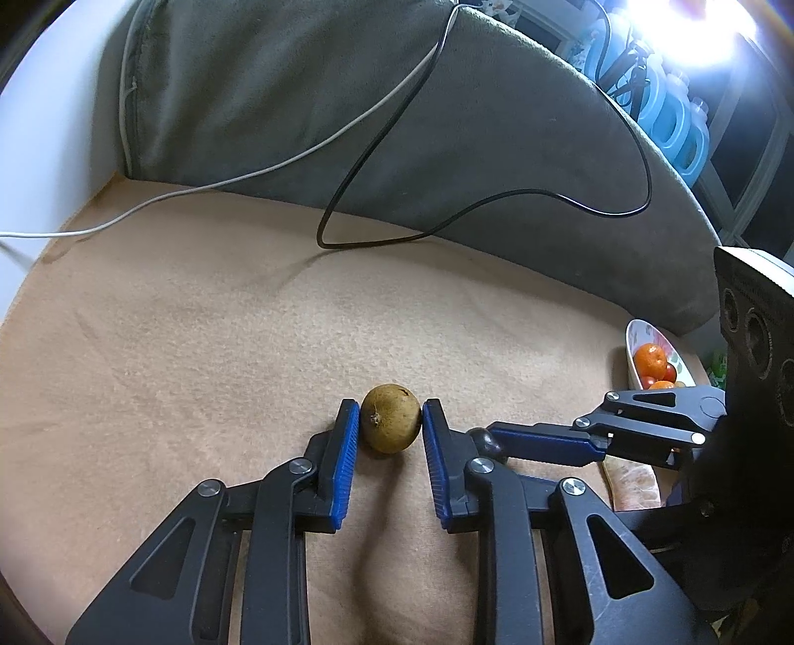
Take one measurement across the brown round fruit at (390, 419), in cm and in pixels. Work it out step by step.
Physical size: about 2.9 cm
Edge pixels: (390, 383), (390, 455)
Size in pixels = 455 - 383 = 72 px
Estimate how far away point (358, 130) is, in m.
0.181
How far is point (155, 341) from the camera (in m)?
0.113
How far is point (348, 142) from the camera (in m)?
0.188
